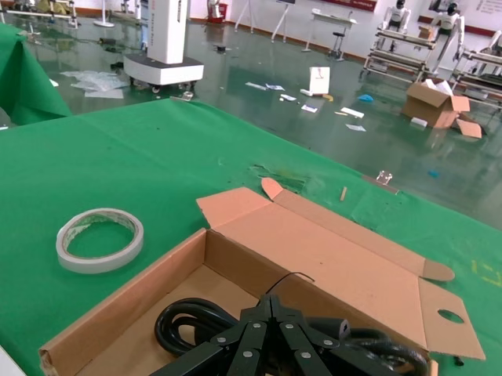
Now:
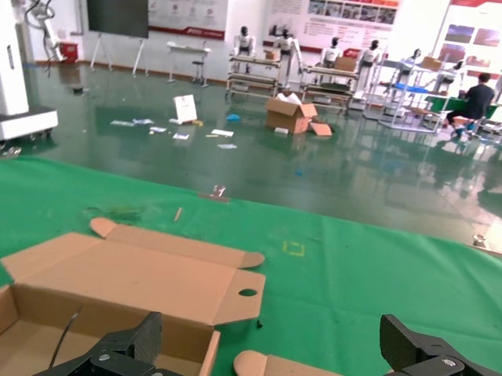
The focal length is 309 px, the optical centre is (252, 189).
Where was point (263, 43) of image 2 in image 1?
[419, 18]
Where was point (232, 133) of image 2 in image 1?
[362, 115]
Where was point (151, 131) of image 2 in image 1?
[281, 98]
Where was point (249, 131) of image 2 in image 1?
[381, 115]
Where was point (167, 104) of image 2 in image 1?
[297, 74]
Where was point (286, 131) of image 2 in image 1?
[425, 123]
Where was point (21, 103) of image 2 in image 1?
[178, 54]
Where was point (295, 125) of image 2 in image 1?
[437, 119]
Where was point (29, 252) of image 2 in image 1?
[216, 199]
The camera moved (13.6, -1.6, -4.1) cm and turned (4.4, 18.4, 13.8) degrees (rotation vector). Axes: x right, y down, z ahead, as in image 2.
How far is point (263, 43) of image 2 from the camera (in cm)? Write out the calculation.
Match in image 1: (419, 18)
Lens distortion: small
Corrected for the turn = (419, 18) rotated by (-4.4, -18.4, -13.8) degrees = (268, 42)
Shift in x = 268 - 263 = 5 px, too small to triangulate
Depth: about 664.9 cm
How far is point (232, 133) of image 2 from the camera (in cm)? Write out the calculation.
Match in image 1: (362, 115)
Lens distortion: small
Corrected for the turn = (362, 115) rotated by (-4.4, -18.4, -13.8) degrees = (242, 132)
Shift in x = 242 - 232 = 10 px
Pixels from centre = 242 - 252 = -10 px
Depth = (focal length * move right - pixels from centre * move ahead) / shift = (309 * 13.6 - (-10) * (-4.1)) / 10 = (4202.4 - 41) / 10 = 4161.4 / 10 = 416.1 cm
